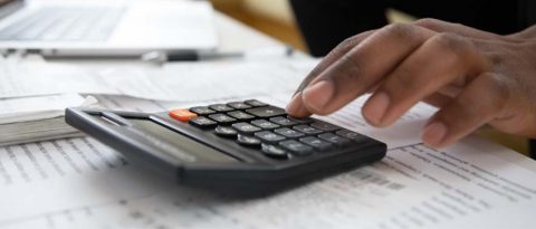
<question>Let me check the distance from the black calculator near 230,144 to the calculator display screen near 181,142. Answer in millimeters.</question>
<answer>23 millimeters</answer>
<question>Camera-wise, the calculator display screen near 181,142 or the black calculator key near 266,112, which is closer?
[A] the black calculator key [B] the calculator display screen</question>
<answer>[B]</answer>
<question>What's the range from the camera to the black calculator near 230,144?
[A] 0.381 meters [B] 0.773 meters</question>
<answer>[A]</answer>
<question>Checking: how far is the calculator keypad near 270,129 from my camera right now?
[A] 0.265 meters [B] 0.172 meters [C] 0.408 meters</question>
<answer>[C]</answer>
